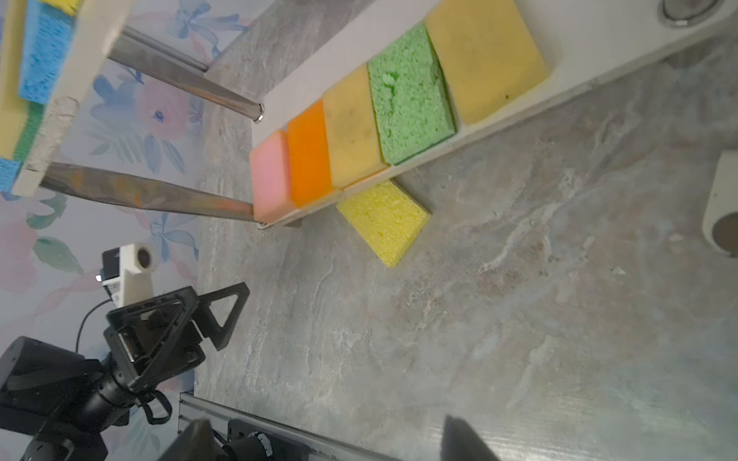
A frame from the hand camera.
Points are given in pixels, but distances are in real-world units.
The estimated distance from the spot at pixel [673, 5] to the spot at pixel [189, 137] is 88.9cm.
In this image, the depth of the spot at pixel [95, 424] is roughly 33.5cm.
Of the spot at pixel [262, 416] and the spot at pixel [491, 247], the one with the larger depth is the spot at pixel [262, 416].
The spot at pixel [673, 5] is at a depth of 25.2cm.
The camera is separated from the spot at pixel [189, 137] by 85.9cm.
